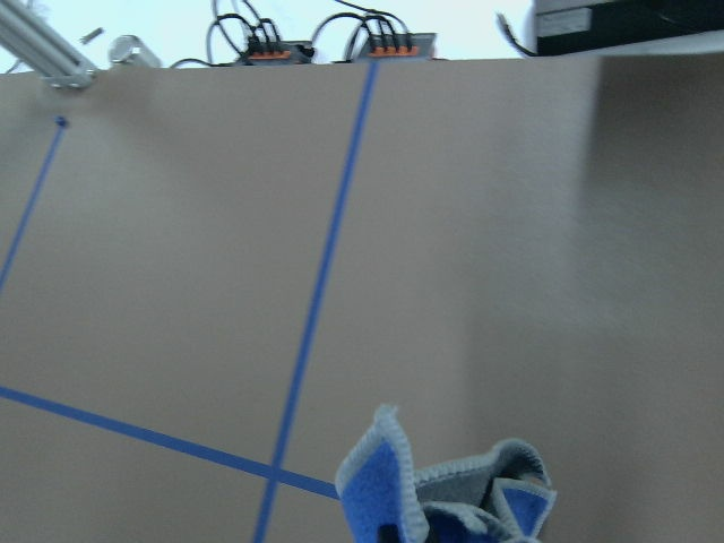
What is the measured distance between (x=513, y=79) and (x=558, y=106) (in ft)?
0.17

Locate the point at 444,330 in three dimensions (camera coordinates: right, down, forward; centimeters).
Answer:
(6.6, 5.0, 42.5)

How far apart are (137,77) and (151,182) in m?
0.16

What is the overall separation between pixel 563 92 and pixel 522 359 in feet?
0.79

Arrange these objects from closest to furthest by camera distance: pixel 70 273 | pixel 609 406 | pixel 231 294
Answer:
pixel 609 406, pixel 231 294, pixel 70 273

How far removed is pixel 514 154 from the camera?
0.46 meters

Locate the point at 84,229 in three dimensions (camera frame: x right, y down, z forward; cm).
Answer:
(-31.3, -4.6, 58.7)

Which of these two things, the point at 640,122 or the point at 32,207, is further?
the point at 32,207

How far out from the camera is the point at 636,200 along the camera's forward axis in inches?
16.21

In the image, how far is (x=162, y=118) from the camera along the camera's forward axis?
0.60 m

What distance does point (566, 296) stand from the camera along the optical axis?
1.327 ft

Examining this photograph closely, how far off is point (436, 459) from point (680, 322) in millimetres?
203

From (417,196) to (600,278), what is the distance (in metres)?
0.17

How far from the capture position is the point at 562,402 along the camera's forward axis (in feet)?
1.25

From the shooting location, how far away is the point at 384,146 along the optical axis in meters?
0.50

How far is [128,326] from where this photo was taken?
1.717 feet

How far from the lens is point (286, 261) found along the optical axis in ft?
1.61

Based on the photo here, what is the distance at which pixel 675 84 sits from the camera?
432 mm

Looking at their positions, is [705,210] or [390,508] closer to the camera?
[390,508]

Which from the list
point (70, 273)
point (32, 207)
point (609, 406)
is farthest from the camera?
point (32, 207)

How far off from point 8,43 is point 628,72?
661mm

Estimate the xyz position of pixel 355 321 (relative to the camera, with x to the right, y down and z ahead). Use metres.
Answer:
(-0.007, 0.045, 0.451)

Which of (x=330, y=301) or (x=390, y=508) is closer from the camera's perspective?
(x=390, y=508)
